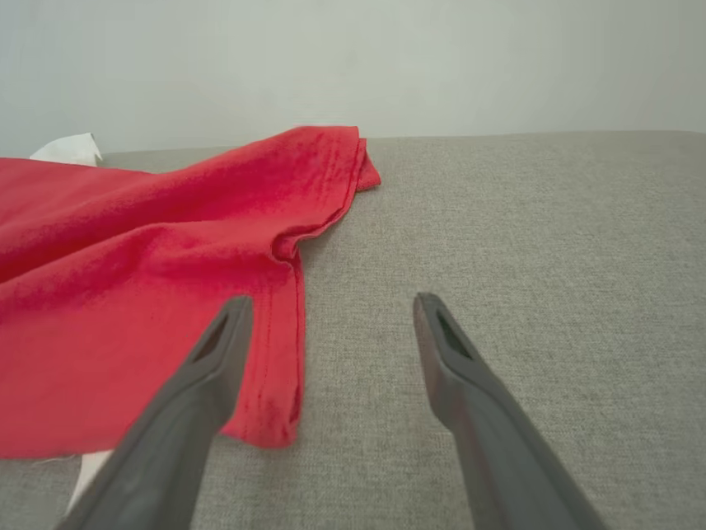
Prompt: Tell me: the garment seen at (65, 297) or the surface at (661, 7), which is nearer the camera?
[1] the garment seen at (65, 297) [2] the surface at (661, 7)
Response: 1

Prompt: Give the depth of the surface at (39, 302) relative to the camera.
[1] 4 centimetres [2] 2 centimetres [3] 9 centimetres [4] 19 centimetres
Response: 4

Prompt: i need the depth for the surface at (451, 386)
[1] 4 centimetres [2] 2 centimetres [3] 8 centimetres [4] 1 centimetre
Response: 3

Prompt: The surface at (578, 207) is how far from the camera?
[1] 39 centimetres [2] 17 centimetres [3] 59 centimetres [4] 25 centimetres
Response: 4

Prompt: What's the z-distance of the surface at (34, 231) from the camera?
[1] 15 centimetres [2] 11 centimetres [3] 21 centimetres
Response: 3

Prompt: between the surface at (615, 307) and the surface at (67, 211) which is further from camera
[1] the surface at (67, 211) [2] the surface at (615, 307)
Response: 1

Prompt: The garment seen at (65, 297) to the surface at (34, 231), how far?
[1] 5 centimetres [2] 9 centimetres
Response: 1

